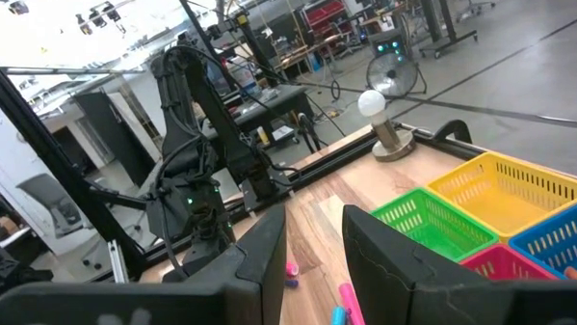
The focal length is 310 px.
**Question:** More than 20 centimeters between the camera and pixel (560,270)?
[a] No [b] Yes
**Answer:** b

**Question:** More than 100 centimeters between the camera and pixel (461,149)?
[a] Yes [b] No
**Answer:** b

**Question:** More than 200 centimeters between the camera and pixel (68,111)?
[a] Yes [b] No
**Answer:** a

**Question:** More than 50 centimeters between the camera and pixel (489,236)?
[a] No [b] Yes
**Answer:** a

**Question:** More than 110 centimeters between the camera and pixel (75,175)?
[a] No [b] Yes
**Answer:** a

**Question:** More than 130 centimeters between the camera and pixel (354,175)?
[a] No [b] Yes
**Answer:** a

